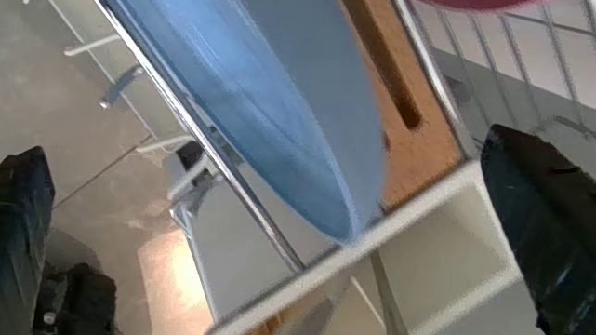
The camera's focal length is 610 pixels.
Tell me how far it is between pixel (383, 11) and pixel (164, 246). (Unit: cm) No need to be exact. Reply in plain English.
The distance separating pixel (383, 11) and pixel (164, 246) is roughly 74 centimetres.
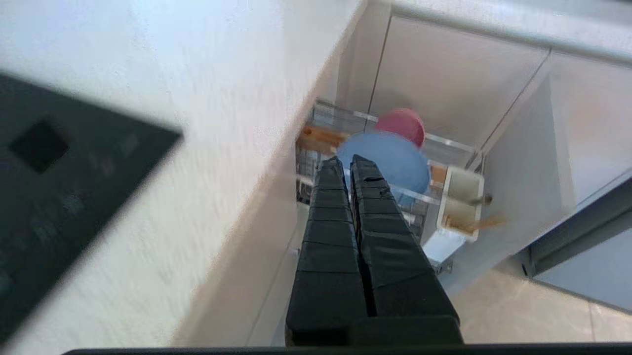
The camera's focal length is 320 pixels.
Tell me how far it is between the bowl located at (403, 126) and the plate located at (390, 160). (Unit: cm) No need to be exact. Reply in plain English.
The distance separating the bowl located at (403, 126) and the plate located at (390, 160) is roughly 11 centimetres.
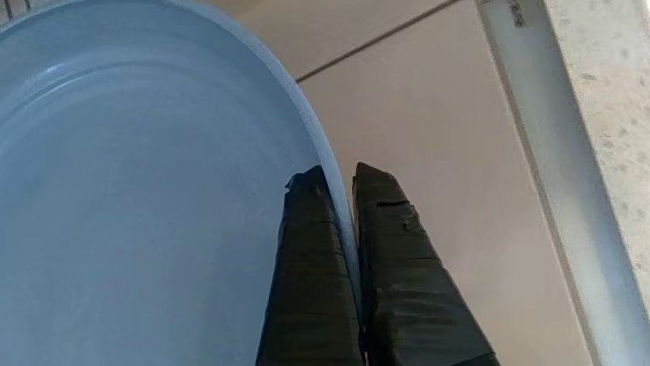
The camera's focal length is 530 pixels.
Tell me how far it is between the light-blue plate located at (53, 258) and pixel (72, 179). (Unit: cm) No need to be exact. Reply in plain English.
The distance separating the light-blue plate located at (53, 258) and pixel (72, 179) is roughly 3 centimetres.
